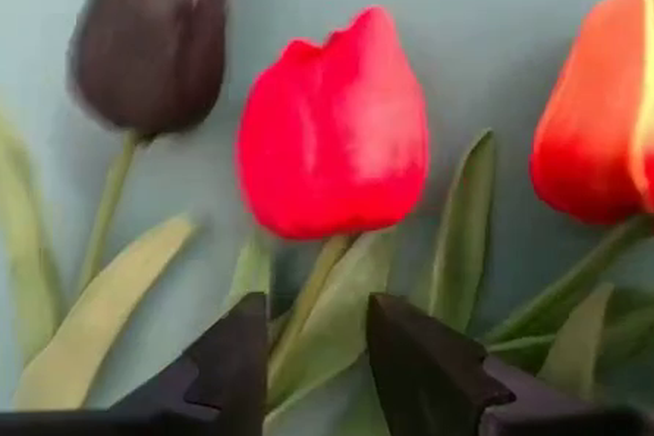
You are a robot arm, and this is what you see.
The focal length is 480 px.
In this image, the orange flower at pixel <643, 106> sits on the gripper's right.
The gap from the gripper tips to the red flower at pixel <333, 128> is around 4.3 cm.
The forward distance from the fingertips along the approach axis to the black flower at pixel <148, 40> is 1.0 cm.
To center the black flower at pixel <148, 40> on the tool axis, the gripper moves 3.9 cm left and 5.8 cm up.
